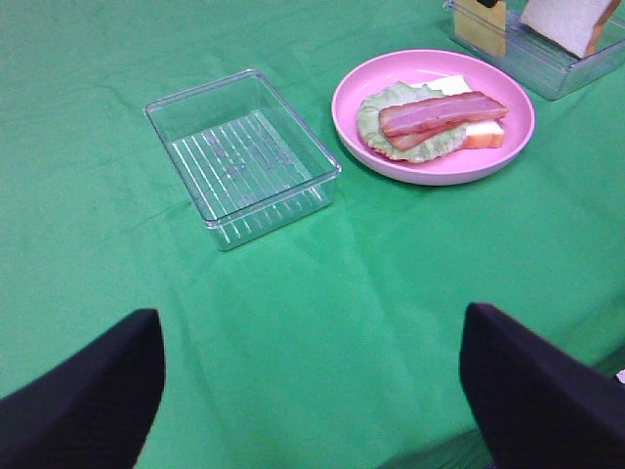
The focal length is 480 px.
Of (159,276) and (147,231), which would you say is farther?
(147,231)

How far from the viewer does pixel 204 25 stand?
70.7 cm

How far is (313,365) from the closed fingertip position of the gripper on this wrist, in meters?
0.259

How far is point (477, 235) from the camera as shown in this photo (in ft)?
1.441

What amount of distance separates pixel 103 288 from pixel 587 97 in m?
0.555

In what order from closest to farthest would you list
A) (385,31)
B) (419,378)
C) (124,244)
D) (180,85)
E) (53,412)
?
1. (53,412)
2. (419,378)
3. (124,244)
4. (180,85)
5. (385,31)

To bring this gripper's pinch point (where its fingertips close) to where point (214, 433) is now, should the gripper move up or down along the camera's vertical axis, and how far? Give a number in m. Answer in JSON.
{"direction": "down", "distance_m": 0.121}

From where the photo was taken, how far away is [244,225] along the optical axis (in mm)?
428

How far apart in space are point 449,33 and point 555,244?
0.362m

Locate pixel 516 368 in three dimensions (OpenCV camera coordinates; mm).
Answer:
(40, 30, 94)

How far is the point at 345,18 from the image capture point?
70.5cm

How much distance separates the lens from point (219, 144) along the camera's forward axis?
1.752 feet

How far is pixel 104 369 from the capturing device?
8.9 cm

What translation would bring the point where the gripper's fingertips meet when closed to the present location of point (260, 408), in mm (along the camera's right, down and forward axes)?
(-36, 108, 226)

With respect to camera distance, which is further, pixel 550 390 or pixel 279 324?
pixel 279 324

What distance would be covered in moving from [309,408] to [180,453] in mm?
92

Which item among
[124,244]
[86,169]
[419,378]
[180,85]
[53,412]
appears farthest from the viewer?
[180,85]

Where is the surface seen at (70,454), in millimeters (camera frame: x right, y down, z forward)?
(-38, 38, 77)

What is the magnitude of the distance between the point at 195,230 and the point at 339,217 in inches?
5.38

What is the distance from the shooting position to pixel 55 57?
26.29 inches

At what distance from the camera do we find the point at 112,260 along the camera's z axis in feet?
1.435

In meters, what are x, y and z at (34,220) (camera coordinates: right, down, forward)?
(-0.269, 0.007, 0.473)

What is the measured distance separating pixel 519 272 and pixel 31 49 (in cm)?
69.0

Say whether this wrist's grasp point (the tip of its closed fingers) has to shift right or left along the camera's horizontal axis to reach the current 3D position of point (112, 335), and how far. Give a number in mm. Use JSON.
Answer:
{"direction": "left", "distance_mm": 41}

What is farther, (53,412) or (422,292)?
(422,292)

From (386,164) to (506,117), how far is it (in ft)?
0.527

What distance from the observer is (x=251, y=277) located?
0.420 m
